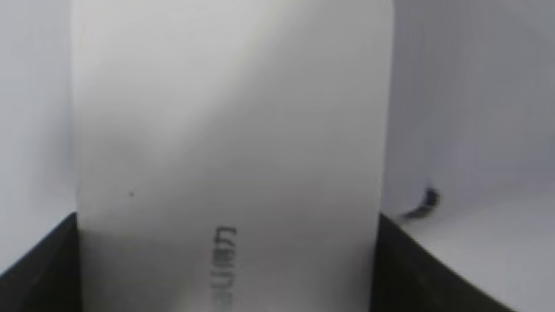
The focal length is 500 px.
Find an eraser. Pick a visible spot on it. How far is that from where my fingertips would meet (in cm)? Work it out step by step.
Where the fingertips would meet: at (223, 243), depth: about 12.1 cm
Eraser: at (232, 168), depth: about 9.7 cm
Ahead = object depth - fingertip depth = 9.7 - 12.1 = -2.4 cm
Right of the fingertips: about 0.2 cm
Down from the fingertips: about -2.0 cm
Straight-line distance = sqrt(ahead^2 + right^2 + down^2) = sqrt((-2.4)^2 + 0.2^2 + (-2.0)^2) = 3.1 cm
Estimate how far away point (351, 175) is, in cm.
9.7
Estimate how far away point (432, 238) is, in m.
0.146
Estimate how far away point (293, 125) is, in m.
0.095
